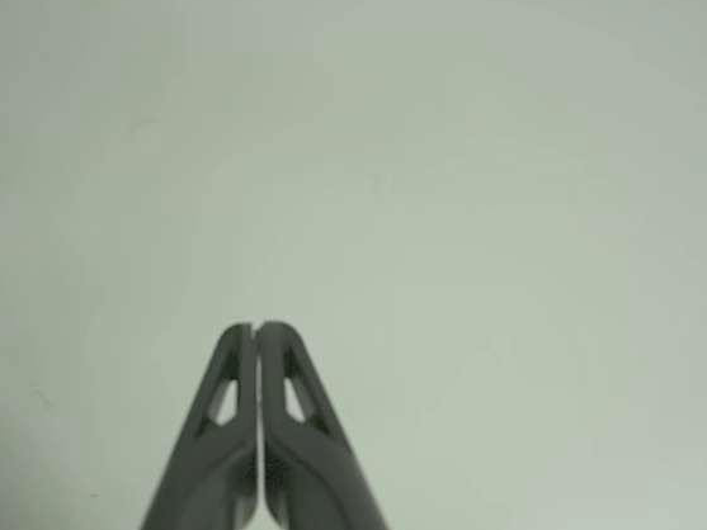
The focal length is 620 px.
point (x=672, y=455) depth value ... 0.89 m.
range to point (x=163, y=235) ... 0.66 m.
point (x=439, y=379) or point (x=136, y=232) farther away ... Point (x=439, y=379).
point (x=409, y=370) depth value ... 0.78 m.
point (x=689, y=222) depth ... 0.72 m.
